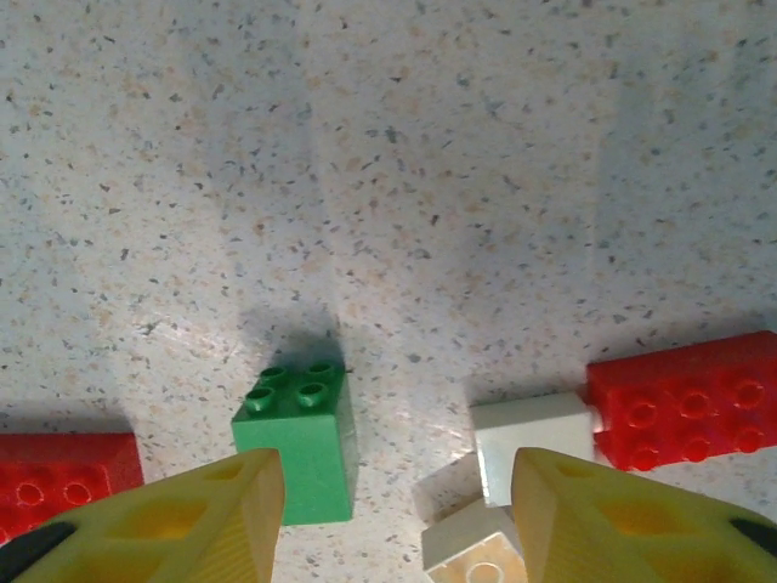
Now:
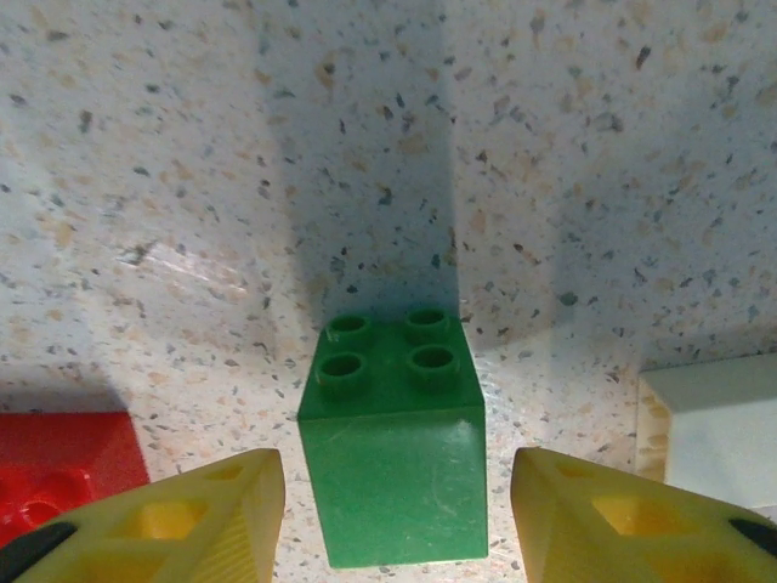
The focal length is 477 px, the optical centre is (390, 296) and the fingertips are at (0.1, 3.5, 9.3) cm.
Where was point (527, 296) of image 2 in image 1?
[388, 356]
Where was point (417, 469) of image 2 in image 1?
[302, 456]
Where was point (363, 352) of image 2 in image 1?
[276, 387]
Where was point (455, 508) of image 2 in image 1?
[327, 483]
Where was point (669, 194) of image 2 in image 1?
[465, 294]
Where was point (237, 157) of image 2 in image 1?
[209, 273]
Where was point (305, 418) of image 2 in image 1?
[235, 423]
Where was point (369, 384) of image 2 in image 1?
[276, 405]
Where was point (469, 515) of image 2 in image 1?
[335, 488]
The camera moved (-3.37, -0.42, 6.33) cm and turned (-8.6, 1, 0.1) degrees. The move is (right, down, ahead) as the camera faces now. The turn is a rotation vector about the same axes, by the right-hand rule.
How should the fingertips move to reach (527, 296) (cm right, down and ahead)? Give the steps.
Same point in image 1: (388, 356)
Lens distortion: small
Without the rotation = (388, 356) rotated by (8.6, -1, -0.1) degrees = (380, 284)
Parallax in x = 380 - 527 = -147 px
Pixels from centre = 380 - 390 = -10 px
Depth = (focal length * move right - pixels from centre * move ahead) / parallax = (477 * (-3.37) - (-10) * 6.33) / (-147) = (-1607.49 - (-63.3)) / (-147) = -1544.19 / (-147) = 10.5 cm
Right of the camera = (x - centre x) * depth / focal length = (527 - 390) * 10.5 / 477 = 3.0 cm
Down from the camera = (y - centre y) * depth / focal length = (296 - 296) * 10.5 / 477 = 0.0 cm
From the fingertips = (right, down, depth) - fingertips = (3.0, 0.0, 10.5) - (0.1, 3.5, 9.3) = (2.9, -3.5, 1.2) cm
Between the fingers? no
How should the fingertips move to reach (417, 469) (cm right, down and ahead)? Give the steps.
Same point in image 1: (302, 456)
Lens distortion: small
Without the rotation = (302, 456) rotated by (8.6, -1, -0.1) degrees = (297, 380)
Parallax in x = 297 - 417 = -120 px
Pixels from centre = 297 - 390 = -93 px
Depth = (focal length * move right - pixels from centre * move ahead) / parallax = (477 * (-3.37) - (-93) * 6.33) / (-120) = (-1607.49 - (-588.69)) / (-120) = -1018.8 / (-120) = 8.5 cm
Right of the camera = (x - centre x) * depth / focal length = (417 - 390) * 8.5 / 477 = 0.5 cm
Down from the camera = (y - centre y) * depth / focal length = (469 - 296) * 8.5 / 477 = 3.1 cm
From the fingertips = (right, down, depth) - fingertips = (0.5, 3.1, 8.5) - (0.1, 3.5, 9.3) = (0.4, -0.4, -0.8) cm
Between the fingers? yes
